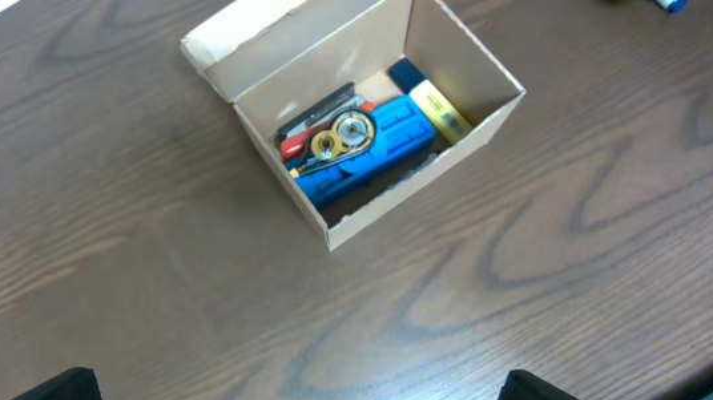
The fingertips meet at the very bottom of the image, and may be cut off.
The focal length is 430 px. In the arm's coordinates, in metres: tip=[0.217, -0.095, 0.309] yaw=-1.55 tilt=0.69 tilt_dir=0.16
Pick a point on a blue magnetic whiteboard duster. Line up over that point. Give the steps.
Blue magnetic whiteboard duster: pixel (405, 137)
Spot straight below the gripper: (331, 350)
Error right in the image ≈ 0.072 m
Error up in the image ≈ 0.200 m
Image right, in the arm's axes = (cos(yaw), sin(yaw)) = (cos(-1.55), sin(-1.55)) = (0.021, -1.000)
Image up, in the arm's axes = (-sin(yaw), cos(yaw)) = (1.000, 0.021)
Move = error right * image right + error up * image up = 0.072 * (0.021, -1.000) + 0.200 * (1.000, 0.021) = (0.202, -0.068) m
Target = tip + move = (0.217, -0.095) + (0.202, -0.068) = (0.419, -0.163) m
Length of the move = sqrt(0.202^2 + (-0.068)^2) = 0.213 m
Lined up to begin with (within 0.02 m)? 0.213 >= 0.02, so no
